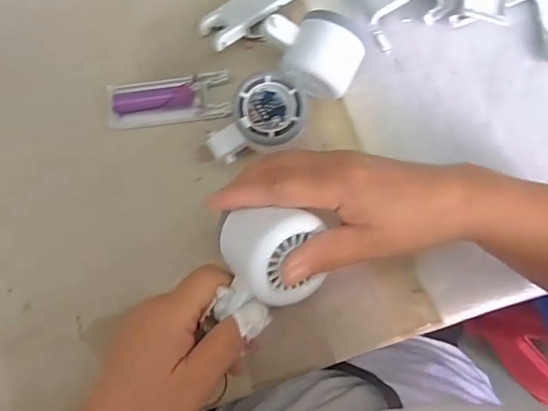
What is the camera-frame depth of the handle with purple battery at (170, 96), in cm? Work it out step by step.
Opposite edges: (111, 117), (229, 103)
Physical size across the line of sight ≈ 10.3 cm
Size in pixels = √((229 − 111)² + (117 − 103)²) = 119 px
Focal length ≈ 470 px
Depth = focal length × physical size ÷ size in pixels = 470 × 10.3 ÷ 119 = 40.7 cm
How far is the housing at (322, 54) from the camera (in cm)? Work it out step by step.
Opposite edges: (344, 17), (303, 92)
Physical size across the line of sight ≈ 7.2 cm
Size in pixels = √((344 − 303)² + (92 − 17)²) = 85 px
Depth = focal length × physical size ÷ size in pixels = 470 × 7.2 ÷ 85 = 39.8 cm
